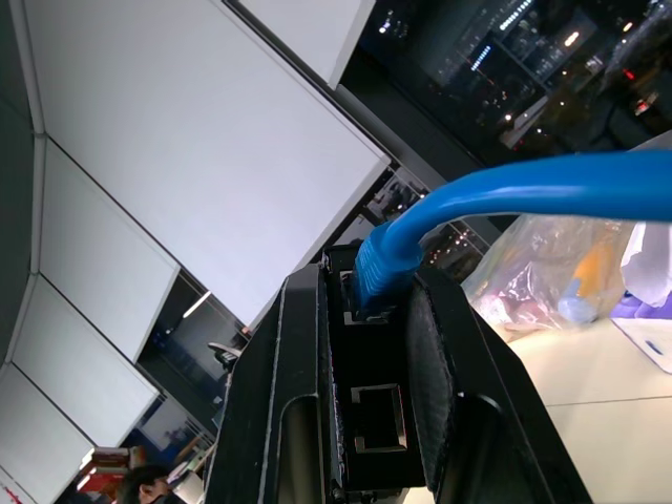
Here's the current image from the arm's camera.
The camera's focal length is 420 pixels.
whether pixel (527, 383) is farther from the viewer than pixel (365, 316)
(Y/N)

N.

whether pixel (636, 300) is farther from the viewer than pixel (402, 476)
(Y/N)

Y.

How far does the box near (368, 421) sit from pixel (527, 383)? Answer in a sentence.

From pixel (527, 383) to the box near (368, 421) it is 3.7cm.

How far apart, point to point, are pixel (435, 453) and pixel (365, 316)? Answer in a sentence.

The Euclidean distance from pixel (435, 453) to pixel (365, 316) measures 2.8cm.

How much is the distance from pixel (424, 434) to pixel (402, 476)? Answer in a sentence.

A straight line from pixel (424, 434) to pixel (402, 476) would be 1.8cm long.

